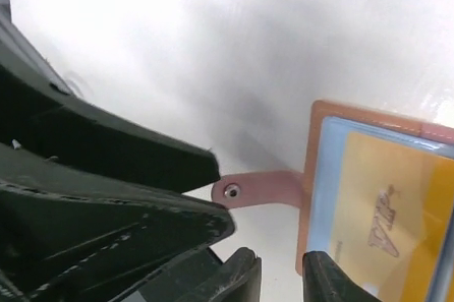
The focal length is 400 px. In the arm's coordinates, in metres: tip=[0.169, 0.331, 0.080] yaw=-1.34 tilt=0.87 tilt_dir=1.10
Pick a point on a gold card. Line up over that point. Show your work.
Gold card: at (397, 192)
Spot straight below the gripper: (369, 211)
Gap right in the picture ≈ 0.013 m
Gap up in the picture ≈ 0.012 m
Picture right, in the arm's axes = (cos(yaw), sin(yaw)) = (cos(-1.34), sin(-1.34)) = (0.229, -0.973)
Picture up, in the arm's axes = (-sin(yaw), cos(yaw)) = (0.973, 0.229)
Move = gap right × picture right + gap up × picture up = 0.013 × (0.229, -0.973) + 0.012 × (0.973, 0.229) = (0.015, -0.010) m
Goal = tip + move = (0.169, 0.331) + (0.015, -0.010) = (0.184, 0.321) m
Distance to move = √(0.015² + (-0.010)²) = 0.018 m
Lined up already (within 0.02 m)? 0.018 < 0.02, so yes
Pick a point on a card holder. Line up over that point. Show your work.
Card holder: at (451, 223)
Spot straight below the gripper: (369, 211)
Gap right in the picture ≈ 0.038 m
Gap up in the picture ≈ 0.004 m
Picture right, in the arm's axes = (cos(yaw), sin(yaw)) = (cos(-1.34), sin(-1.34)) = (0.229, -0.973)
Picture up, in the arm's axes = (-sin(yaw), cos(yaw)) = (0.973, 0.229)
Move = gap right × picture right + gap up × picture up = 0.038 × (0.229, -0.973) + 0.004 × (0.973, 0.229) = (0.013, -0.036) m
Goal = tip + move = (0.169, 0.331) + (0.013, -0.036) = (0.182, 0.295) m
Distance to move = √(0.013² + (-0.036)²) = 0.038 m
Lined up already (within 0.02 m)? 0.038 ≥ 0.02, so no
